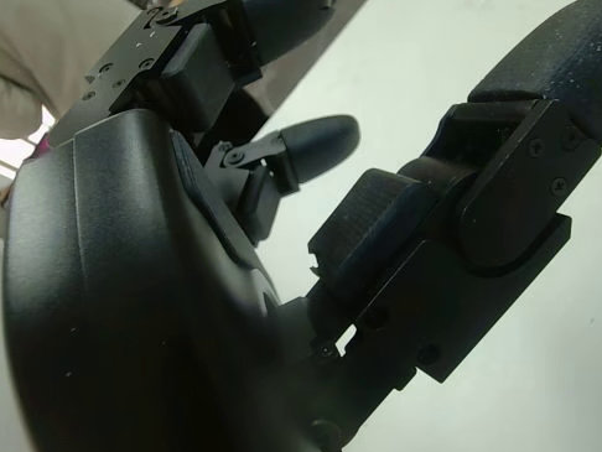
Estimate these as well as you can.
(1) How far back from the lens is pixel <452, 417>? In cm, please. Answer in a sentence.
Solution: Relative to the camera, pixel <452, 417> sits at a depth of 17.3 cm.
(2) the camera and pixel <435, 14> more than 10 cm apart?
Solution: yep
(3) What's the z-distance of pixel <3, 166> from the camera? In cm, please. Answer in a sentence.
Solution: The depth of pixel <3, 166> is 258.6 cm.
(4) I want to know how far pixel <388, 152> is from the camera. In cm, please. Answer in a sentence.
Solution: The distance between the lens and pixel <388, 152> is 29.2 cm.
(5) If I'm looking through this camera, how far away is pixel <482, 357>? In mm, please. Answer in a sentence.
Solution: The distance between the lens and pixel <482, 357> is 175 mm.
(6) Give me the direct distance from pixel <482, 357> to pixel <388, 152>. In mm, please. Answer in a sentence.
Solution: distance from pixel <482, 357> to pixel <388, 152> is roughly 167 mm
